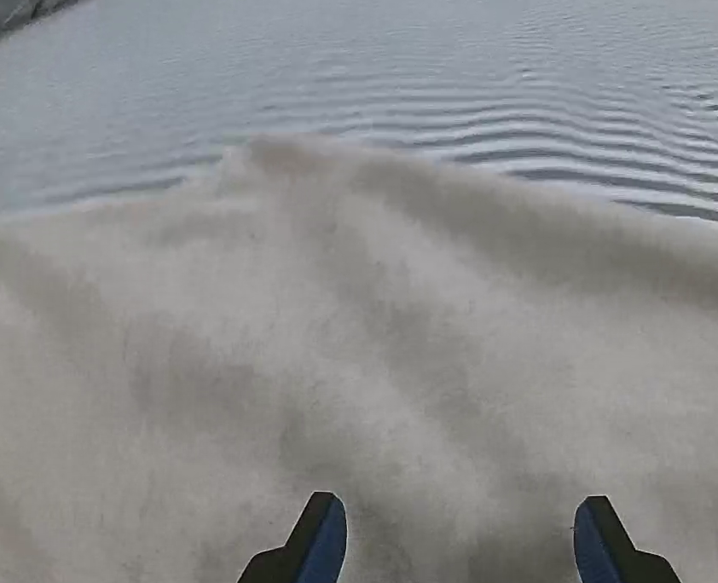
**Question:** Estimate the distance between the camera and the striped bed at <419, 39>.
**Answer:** It's roughly 15.6 inches from the lens.

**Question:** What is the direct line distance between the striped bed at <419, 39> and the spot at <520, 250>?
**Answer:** About 10.6 inches.

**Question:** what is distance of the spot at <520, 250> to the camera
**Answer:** About 8.2 inches from the camera.

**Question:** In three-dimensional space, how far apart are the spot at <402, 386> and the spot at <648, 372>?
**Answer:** Looks like 3.4 inches.

